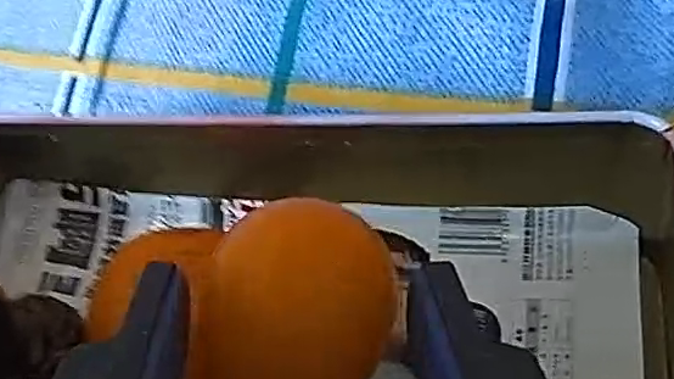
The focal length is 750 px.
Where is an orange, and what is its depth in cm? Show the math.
Position in the image: (307, 280)
Edge pixels: (215, 292), (393, 321)
Size in the image = √((393 − 215)² + (321 − 292)²) = 180 px
Real size ≈ 2.6 cm
Depth = focal length × real size / size in the image = 750 × 2.6 / 180 = 10.8 cm
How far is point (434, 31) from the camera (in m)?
0.209
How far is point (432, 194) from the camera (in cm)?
18.8
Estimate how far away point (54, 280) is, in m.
0.208
